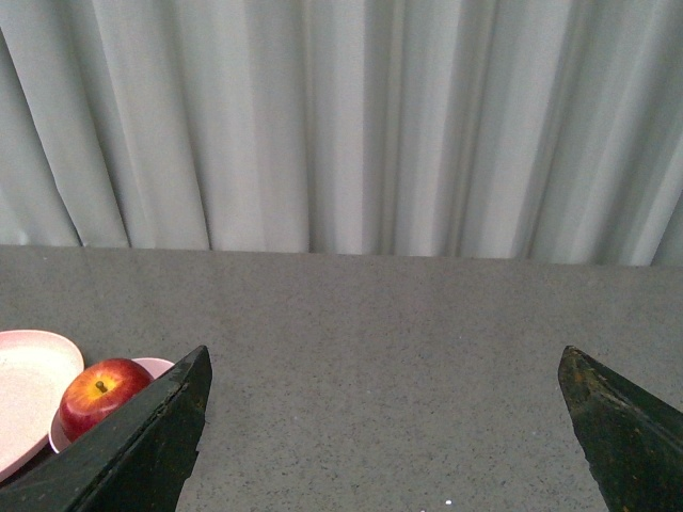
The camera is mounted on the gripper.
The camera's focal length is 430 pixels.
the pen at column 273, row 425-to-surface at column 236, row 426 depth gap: not visible
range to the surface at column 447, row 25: 56 cm
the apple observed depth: 35 cm
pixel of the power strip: not visible
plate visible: yes
